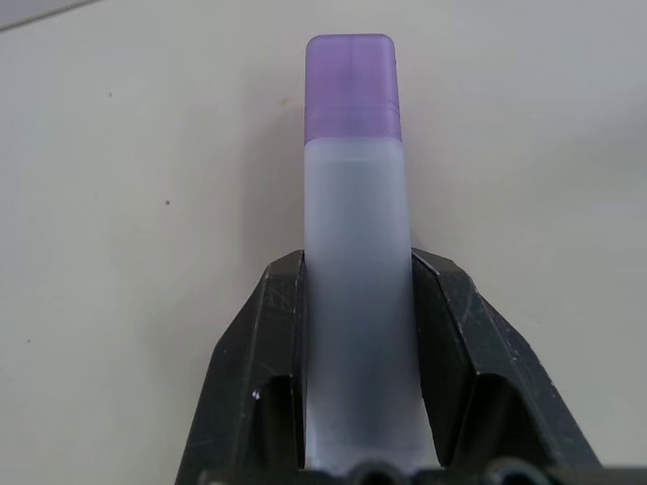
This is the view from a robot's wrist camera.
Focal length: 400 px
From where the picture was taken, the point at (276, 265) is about 0.082 meters away.
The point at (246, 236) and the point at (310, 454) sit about 0.060 meters from each other.
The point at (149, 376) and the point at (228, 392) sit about 0.052 meters from each other.
